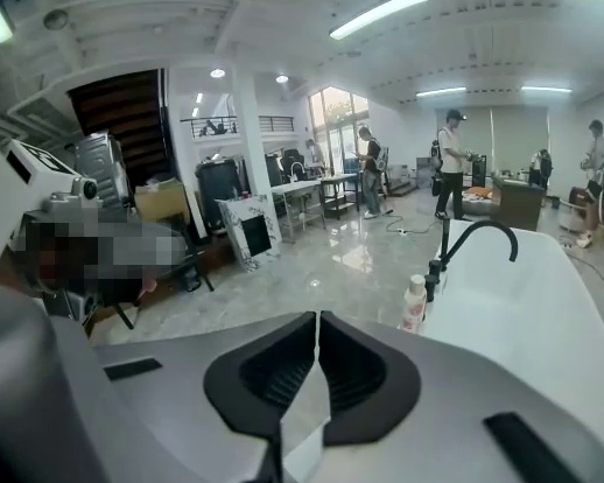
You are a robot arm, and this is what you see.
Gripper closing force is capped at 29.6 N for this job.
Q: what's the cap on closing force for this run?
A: The closing force is capped at 29.6 N.
Q: How far away does the pink bottle at column 415, row 302 sit from the point where this was shot? [m]
A: 0.3
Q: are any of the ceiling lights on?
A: Yes, several of the ceiling lights are lit.
Q: Is the spot at column 444, row 242 nearer the camera than the spot at column 458, row 310, or is it the reverse?
A: spot at column 458, row 310
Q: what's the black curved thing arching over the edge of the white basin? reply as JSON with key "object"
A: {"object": "faucet"}
Q: How far does the camera sit from the spot at column 405, row 221? [m]
A: 2.6
Q: Checking: how far is the spot at column 239, row 106 from my camera right now? [m]
A: 1.9
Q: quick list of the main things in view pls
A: gripper, bathtub, faucet, bottle, people, tables, staircase
